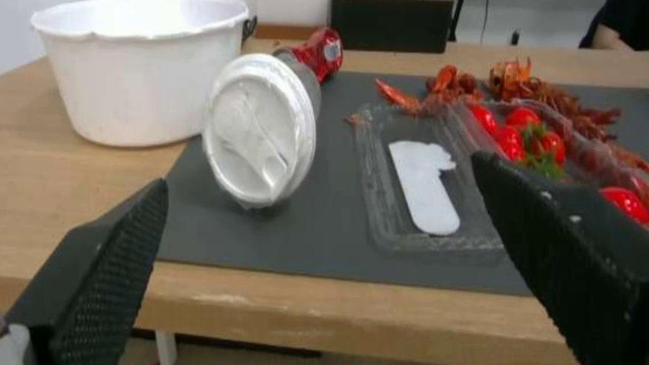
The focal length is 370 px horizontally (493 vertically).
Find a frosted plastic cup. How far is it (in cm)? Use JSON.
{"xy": [261, 127], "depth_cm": 26.3}
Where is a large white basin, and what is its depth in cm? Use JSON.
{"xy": [139, 63], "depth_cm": 33.2}
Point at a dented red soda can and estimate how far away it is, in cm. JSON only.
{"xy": [317, 52], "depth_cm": 50.3}
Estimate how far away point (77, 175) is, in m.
0.343
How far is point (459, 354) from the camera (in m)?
0.211
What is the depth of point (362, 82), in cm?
54.8
